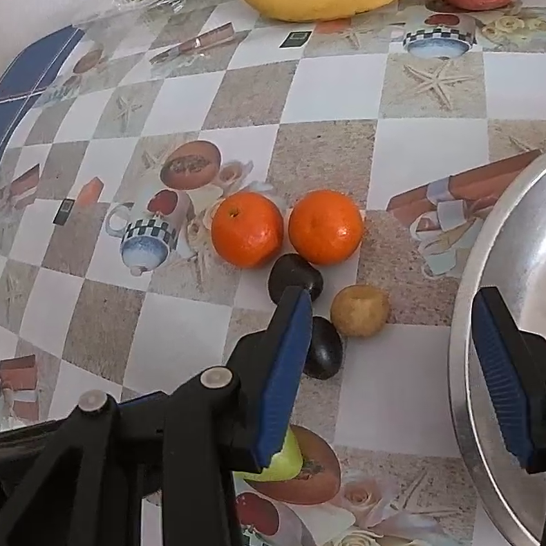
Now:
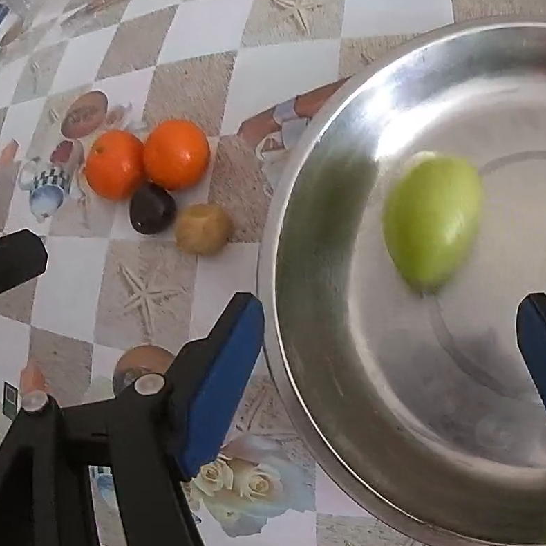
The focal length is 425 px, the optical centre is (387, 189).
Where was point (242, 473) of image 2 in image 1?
out of view
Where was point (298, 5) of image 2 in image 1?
[437, 78]
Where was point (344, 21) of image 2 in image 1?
[487, 101]
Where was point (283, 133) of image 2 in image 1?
[439, 214]
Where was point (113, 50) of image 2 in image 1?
[221, 98]
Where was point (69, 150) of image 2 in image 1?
[173, 201]
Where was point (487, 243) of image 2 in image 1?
out of view
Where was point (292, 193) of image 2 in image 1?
[480, 282]
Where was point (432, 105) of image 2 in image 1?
out of view
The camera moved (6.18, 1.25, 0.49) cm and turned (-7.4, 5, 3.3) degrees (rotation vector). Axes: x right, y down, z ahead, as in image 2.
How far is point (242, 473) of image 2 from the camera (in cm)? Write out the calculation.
Match in image 1: out of view, so can't triangulate
Depth by eye ≈ 14.8 cm
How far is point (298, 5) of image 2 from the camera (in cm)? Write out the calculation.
Match in image 1: (437, 78)
Lens distortion: too large to triangulate
Depth by eye ≈ 25.4 cm
